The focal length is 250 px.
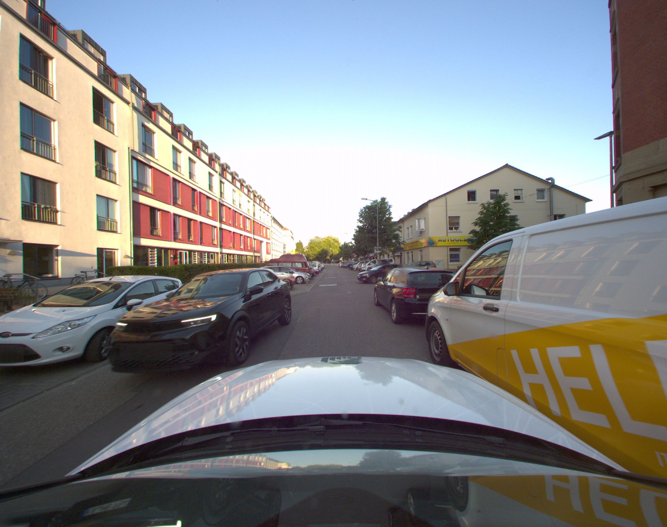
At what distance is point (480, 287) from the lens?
283cm

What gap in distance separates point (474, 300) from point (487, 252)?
558mm

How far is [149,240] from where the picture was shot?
70.1 ft

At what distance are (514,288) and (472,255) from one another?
855 millimetres

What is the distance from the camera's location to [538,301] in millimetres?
1899

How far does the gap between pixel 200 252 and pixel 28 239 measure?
1663cm

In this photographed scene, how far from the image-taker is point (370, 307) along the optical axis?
27.8ft

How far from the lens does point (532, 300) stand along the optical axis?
1.97 m

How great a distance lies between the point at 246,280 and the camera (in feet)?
18.5

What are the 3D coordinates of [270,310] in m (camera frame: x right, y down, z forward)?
(-1.44, 1.03, 5.34)

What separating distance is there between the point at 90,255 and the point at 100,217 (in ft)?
9.04

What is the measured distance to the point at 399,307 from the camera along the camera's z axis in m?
5.85

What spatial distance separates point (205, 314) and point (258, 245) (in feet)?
168

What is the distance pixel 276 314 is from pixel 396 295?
2831 millimetres

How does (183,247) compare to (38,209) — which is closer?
(38,209)

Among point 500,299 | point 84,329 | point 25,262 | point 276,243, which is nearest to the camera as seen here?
point 500,299

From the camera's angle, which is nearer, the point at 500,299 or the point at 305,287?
the point at 500,299

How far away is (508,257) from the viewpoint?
2.31 meters

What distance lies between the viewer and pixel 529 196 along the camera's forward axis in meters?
27.9

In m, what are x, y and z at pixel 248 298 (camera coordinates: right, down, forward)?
(-1.59, 0.63, 4.42)

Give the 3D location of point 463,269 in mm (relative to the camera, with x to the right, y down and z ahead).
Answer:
(1571, 90, 3130)

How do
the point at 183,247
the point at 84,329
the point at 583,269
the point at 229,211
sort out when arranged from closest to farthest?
the point at 583,269
the point at 84,329
the point at 183,247
the point at 229,211

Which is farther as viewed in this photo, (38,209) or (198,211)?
(198,211)
